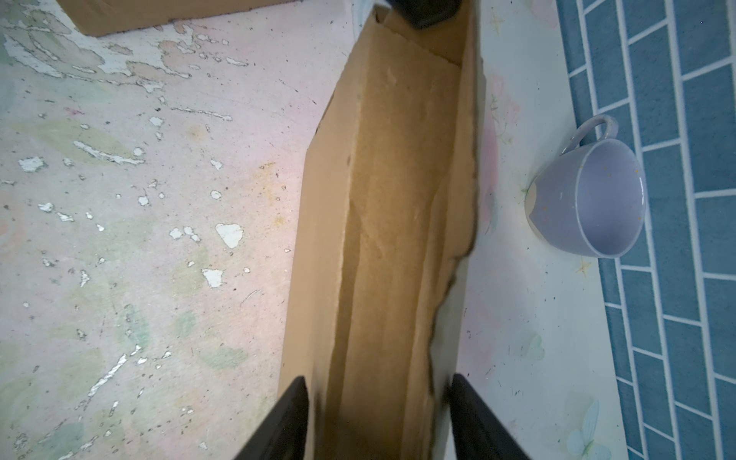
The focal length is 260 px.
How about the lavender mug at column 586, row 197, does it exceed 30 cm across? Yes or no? no
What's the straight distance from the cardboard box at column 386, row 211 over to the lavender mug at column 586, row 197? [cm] Roughly 36.8 cm.
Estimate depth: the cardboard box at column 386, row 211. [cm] I'd say 8.5 cm.
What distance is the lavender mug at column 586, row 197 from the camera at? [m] Depth: 0.333 m.
